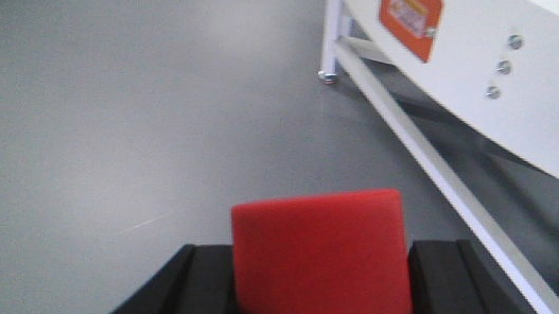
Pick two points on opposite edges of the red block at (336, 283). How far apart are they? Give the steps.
Actual size ≈ 3.7 cm
Edges: (236, 294), (407, 277)
Apparent size = sqrt((407 - 236)^2 + (294 - 277)^2) = 172 px
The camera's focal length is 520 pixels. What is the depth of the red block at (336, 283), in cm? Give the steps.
Depth = focal length * actual size / apparent size = 520 * 3.7 / 172 = 11.2 cm
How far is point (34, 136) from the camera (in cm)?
143.2
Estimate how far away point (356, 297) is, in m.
0.11
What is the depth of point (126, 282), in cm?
119.8
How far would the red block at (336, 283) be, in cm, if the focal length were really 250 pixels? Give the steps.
Depth = focal length * actual size / apparent size = 250 * 3.7 / 172 = 5.4 cm
